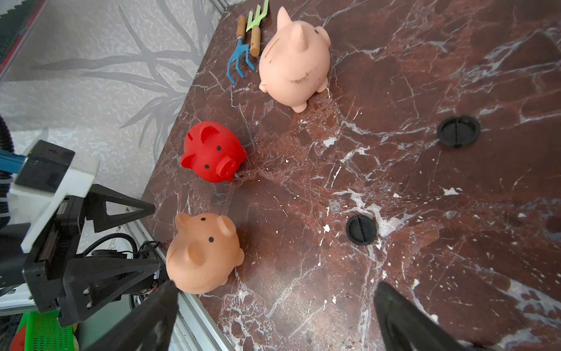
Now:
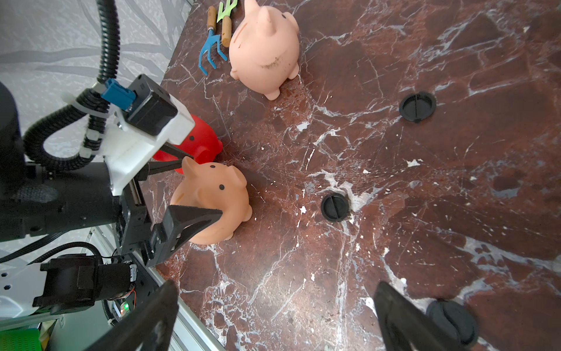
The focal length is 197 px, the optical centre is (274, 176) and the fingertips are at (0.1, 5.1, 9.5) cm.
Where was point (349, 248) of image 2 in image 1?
[375, 274]
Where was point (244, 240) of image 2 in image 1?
[265, 252]
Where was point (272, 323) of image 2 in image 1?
[290, 341]
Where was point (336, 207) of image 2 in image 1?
[362, 229]
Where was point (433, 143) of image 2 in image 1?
[474, 172]
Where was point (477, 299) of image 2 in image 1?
[521, 350]
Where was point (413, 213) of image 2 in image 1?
[449, 245]
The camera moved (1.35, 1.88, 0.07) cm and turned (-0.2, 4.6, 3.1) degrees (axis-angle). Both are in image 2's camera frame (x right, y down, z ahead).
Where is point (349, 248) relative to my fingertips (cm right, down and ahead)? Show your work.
In image 1: (375, 274)
Lens distortion: small, but non-square pixels can throw off triangulation
Depth by eye ~ 24.0 cm
Right of the camera ~ 9.2 cm
Down from the camera ~ 8.1 cm
Offset = (right, down, depth) - fingertips = (9.2, 8.1, 24.0) - (0.1, 5.1, 9.5) = (9.1, 3.0, 14.5) cm
If I closed now, would that point be between the fingertips? no
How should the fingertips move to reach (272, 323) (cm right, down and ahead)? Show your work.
In image 1: (290, 341)
Lens distortion: small, but non-square pixels can throw off triangulation
Depth by eye ~ 26.5 cm
Right of the camera ~ -0.2 cm
Down from the camera ~ 18.4 cm
Offset = (right, down, depth) - fingertips = (-0.2, 18.4, 26.5) - (0.1, 5.1, 9.5) = (-0.3, 13.3, 17.0) cm
If I closed now, would that point be between the fingertips? no
